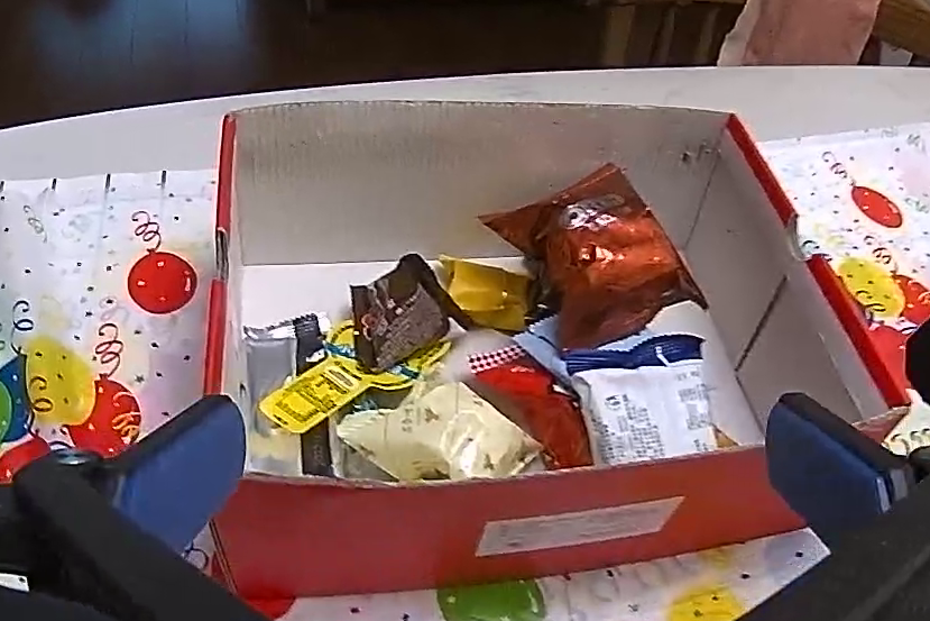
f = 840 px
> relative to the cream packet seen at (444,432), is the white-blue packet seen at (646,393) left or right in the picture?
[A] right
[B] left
A
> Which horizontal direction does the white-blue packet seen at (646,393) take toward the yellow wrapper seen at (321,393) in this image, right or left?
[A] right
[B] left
B
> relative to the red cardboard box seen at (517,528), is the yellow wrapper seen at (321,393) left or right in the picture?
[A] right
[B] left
B
